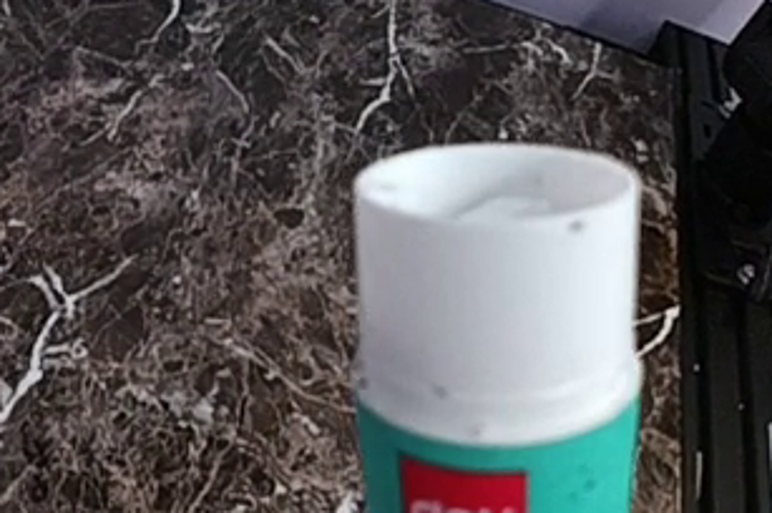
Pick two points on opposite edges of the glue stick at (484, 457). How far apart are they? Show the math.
Actual span ≈ 2.1 cm
Endpoints: (363, 457), (634, 457)
Span in pixels = 634 - 363 = 271 px
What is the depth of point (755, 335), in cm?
52.4
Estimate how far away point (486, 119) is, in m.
0.595
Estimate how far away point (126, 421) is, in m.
0.364
